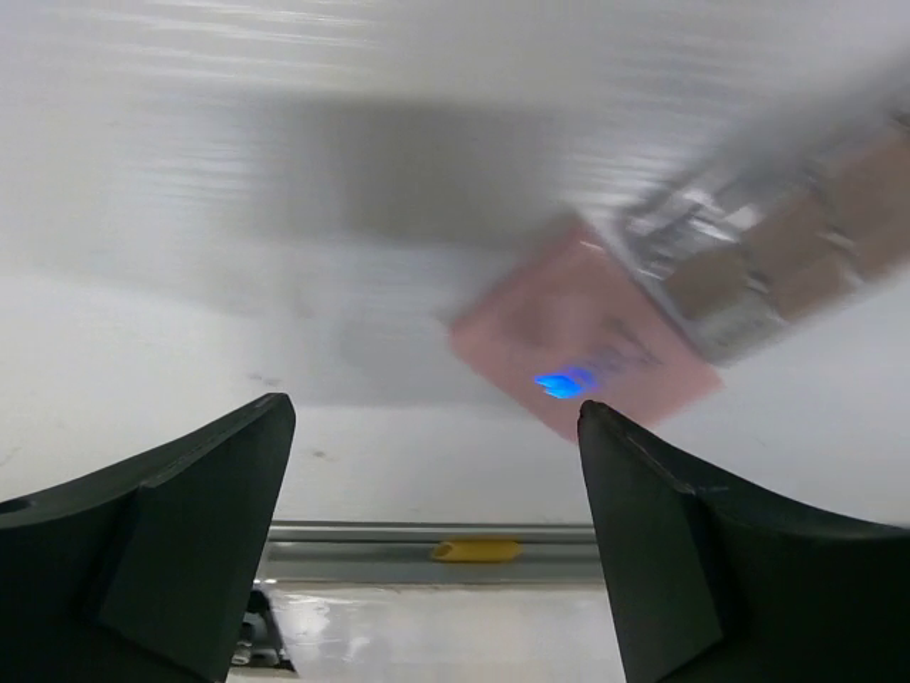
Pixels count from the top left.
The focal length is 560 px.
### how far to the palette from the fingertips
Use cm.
4.9 centimetres.

